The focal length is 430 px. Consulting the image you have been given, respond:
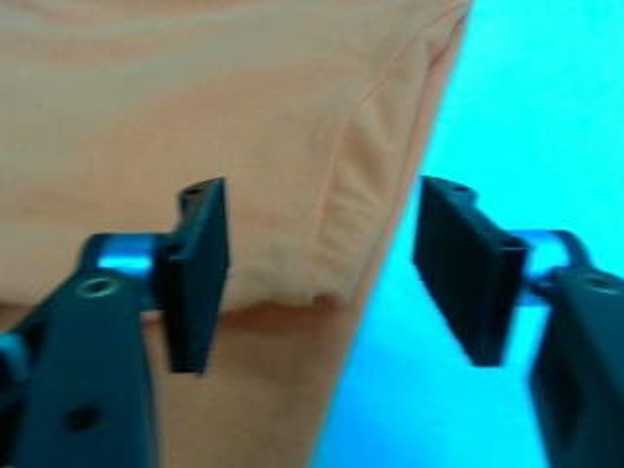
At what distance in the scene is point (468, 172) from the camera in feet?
0.565

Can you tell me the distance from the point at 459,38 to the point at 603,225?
0.119 metres

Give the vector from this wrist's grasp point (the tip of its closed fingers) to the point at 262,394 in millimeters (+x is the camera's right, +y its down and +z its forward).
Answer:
(-17, 41, 11)

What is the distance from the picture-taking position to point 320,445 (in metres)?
0.116

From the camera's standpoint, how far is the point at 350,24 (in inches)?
8.56

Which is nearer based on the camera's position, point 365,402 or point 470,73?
point 365,402

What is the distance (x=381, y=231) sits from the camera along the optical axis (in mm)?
153

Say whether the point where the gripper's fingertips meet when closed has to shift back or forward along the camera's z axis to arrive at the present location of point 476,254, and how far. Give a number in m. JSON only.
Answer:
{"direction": "back", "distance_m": 0.031}

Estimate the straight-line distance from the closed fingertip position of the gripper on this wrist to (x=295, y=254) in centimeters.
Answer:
3.3

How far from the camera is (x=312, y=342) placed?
0.432 feet

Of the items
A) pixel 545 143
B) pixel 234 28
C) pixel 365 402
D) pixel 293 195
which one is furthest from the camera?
pixel 234 28

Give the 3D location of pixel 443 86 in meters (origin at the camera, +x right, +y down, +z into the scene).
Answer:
(0.061, -0.068, 0.200)

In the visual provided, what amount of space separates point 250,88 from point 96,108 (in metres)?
0.070

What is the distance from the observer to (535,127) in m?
0.188

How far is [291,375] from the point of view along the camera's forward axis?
0.127 m

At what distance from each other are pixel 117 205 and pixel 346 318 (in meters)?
0.100

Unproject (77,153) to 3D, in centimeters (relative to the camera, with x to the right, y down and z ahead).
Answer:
(-9.9, -3.4, 17.3)

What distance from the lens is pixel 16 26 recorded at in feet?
0.691

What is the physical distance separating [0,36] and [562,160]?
27.3 centimetres

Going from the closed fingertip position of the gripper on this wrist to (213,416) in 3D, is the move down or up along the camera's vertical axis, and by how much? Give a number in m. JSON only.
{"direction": "down", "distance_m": 0.046}

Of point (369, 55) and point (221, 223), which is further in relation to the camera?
point (369, 55)

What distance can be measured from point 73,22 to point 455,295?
0.769 ft

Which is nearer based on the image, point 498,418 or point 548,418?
point 548,418

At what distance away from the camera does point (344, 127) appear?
17.6cm

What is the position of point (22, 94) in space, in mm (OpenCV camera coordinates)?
(-135, -65, 189)

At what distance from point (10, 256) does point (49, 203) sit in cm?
2.9

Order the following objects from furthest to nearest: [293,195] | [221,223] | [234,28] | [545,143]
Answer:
[234,28] → [545,143] → [293,195] → [221,223]
